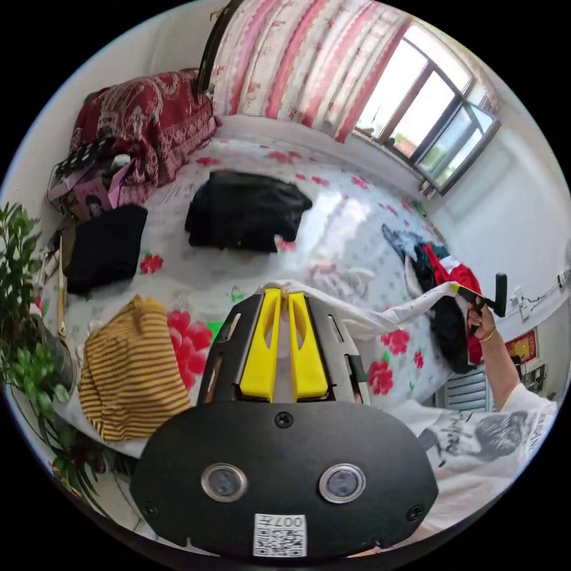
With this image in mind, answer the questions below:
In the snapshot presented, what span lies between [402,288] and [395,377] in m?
0.636

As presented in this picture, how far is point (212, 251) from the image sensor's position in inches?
27.62

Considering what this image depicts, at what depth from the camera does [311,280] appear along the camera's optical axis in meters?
0.798

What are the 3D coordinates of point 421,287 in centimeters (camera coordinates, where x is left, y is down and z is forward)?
(-101.8, -1.9, 103.9)

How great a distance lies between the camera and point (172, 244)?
652mm

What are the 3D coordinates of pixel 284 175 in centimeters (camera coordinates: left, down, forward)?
(3.2, -95.2, 120.5)

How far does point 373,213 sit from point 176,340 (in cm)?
176.5

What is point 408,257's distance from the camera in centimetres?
115.3

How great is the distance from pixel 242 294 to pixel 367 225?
3.836ft

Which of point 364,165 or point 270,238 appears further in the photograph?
point 364,165

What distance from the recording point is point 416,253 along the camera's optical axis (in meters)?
1.156

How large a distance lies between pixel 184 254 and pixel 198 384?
0.538 meters

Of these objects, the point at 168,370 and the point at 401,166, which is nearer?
the point at 168,370

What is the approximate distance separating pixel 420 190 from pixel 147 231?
3.662 meters

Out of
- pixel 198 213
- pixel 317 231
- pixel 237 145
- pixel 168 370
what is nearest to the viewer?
pixel 168 370

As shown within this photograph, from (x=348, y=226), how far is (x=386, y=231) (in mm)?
452

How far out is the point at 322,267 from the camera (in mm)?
861

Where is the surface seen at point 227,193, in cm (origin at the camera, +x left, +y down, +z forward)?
(21.7, -34.6, 51.6)

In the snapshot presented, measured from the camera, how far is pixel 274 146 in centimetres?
145.8

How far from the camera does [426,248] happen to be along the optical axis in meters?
1.173

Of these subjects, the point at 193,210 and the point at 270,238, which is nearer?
the point at 193,210

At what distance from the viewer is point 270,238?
0.754 meters

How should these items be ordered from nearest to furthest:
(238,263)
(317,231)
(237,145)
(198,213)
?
1. (198,213)
2. (238,263)
3. (317,231)
4. (237,145)
